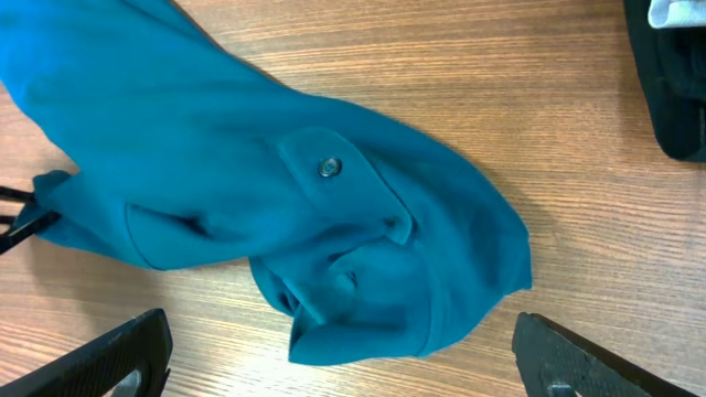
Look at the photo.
Horizontal direction for moving the small button near (329,165) to the black garment near (667,49)? (left/right) Answer: Right
In the image, is the black garment near (667,49) down or up with respect to the small button near (329,165)? Answer: Up
